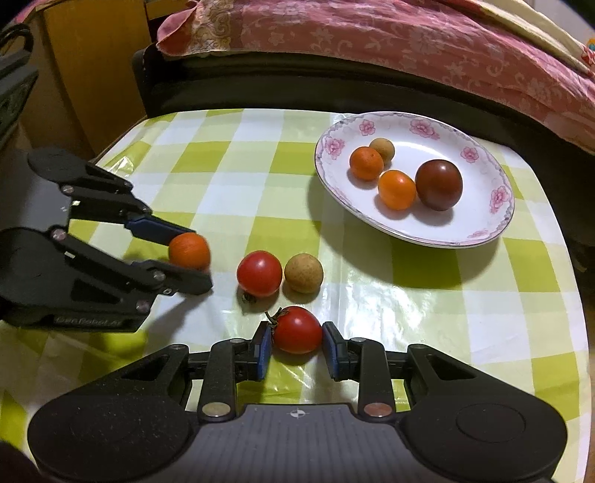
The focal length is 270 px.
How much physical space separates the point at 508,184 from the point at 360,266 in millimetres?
163

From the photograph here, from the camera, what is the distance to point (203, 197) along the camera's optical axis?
242mm

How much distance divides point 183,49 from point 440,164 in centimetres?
36.5

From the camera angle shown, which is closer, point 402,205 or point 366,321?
point 366,321

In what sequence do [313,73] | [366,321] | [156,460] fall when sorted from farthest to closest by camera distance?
[313,73]
[366,321]
[156,460]

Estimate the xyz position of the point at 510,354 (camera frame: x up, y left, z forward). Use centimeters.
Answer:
(-6.5, -15.0, 14.5)

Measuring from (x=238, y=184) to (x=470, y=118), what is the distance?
11.34 inches

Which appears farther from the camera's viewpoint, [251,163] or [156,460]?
[251,163]

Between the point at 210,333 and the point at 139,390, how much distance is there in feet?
0.39

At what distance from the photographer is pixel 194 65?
1.009 feet

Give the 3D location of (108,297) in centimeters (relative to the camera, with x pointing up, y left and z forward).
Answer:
(-1.6, 9.0, 10.7)

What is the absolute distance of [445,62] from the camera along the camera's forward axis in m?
0.22

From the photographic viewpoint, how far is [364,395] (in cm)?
6.2

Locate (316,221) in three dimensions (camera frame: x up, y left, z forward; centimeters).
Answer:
(3.3, -1.4, 22.2)

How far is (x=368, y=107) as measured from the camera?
294 millimetres

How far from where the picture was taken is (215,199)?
9.46 inches

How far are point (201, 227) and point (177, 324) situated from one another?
0.09 metres

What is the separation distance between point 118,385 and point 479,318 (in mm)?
206

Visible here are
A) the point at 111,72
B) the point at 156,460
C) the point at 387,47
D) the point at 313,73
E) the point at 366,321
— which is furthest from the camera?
the point at 111,72

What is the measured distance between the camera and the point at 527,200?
21.9 centimetres

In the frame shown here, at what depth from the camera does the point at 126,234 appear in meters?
0.22

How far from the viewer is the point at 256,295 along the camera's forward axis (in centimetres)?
17.5

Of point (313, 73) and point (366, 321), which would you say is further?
point (313, 73)
